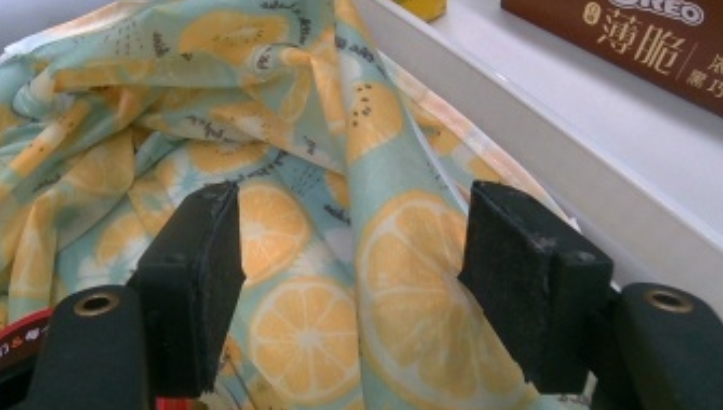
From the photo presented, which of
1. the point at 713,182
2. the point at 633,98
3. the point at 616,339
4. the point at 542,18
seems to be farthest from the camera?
the point at 542,18

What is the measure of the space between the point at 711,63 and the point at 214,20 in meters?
0.208

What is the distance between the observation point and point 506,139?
0.215 meters

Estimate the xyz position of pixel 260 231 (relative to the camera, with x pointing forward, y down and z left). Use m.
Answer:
(0.211, 0.012, 0.046)

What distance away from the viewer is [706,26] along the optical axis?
202 mm

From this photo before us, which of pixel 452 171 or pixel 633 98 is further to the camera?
pixel 633 98

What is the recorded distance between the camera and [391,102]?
129 millimetres

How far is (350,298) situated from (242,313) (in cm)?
4.5

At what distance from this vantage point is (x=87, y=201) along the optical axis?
0.689 feet

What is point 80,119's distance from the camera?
21.3 centimetres

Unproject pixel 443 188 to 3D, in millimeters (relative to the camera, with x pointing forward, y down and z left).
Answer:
(124, -4, -21)

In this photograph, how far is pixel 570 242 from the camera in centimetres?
7.4

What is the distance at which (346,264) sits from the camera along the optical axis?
0.665ft

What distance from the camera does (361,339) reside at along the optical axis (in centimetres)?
10.0

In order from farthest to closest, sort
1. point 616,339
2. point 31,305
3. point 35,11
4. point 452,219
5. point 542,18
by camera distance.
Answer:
point 35,11
point 542,18
point 31,305
point 452,219
point 616,339

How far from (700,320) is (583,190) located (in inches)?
5.28

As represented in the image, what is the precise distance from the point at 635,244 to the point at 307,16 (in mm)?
150

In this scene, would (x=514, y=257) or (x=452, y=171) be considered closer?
(x=514, y=257)

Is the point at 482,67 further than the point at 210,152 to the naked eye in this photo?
No

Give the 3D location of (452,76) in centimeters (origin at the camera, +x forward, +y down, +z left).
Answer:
(22.4, -6.0, -4.2)

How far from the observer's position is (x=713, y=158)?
0.212 meters

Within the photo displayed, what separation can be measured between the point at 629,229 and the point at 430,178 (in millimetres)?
103

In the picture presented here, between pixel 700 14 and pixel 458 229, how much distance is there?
0.545ft
